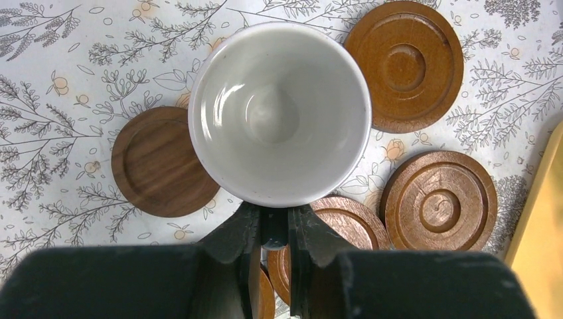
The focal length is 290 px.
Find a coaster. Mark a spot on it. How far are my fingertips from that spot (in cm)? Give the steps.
Where the fingertips would meet: pixel (278, 198), depth ≈ 14.9 cm
Coaster: pixel (166, 185), depth ≈ 23.0 cm
Forward = object depth - fingertip depth = 23.0 - 14.9 = 8.1 cm
Right of the fingertips ≈ -9.2 cm
Down from the fingertips ≈ 0.0 cm
Distance = √(forward² + right² + down²) = √(8.1² + (-9.2)² + 0.0²) = 12.3 cm
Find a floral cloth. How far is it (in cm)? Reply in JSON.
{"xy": [102, 56], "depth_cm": 22.3}
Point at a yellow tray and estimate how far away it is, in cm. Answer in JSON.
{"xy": [534, 256], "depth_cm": 27.8}
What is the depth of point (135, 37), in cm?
22.5
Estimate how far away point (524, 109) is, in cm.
26.7
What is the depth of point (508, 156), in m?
0.269
